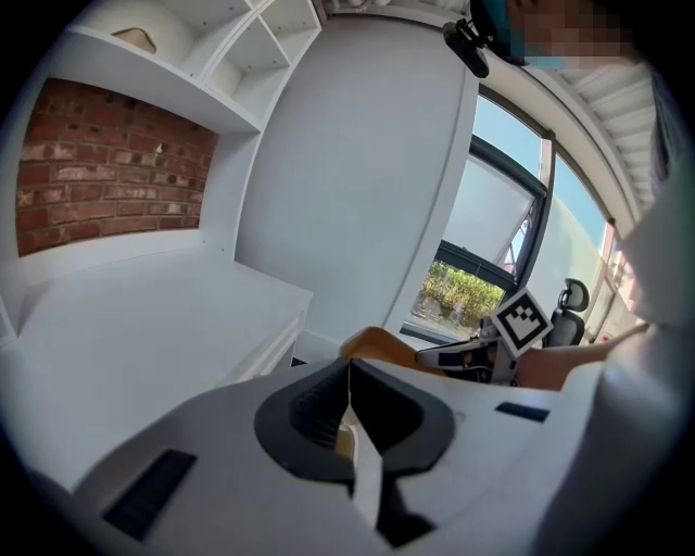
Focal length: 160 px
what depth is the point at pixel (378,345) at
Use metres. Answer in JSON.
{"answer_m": 0.28}
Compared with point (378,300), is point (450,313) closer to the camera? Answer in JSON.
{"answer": false}
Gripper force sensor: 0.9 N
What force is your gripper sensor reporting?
My gripper force sensor reads 0.9 N.
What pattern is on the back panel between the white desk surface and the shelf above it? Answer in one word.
Brick
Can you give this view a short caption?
A gripper's view of a white desk and shelves beside a sunny window.
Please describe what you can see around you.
A white desk with shelves above it stands on the left, with a red brick-patterned panel behind it. A plain pale wall is in the middle, and windows on the right look out on greenery and blue sky. A gripper with dark jaws is in the foreground, and part of a person and a device with a black-and-white square marker are on the right.
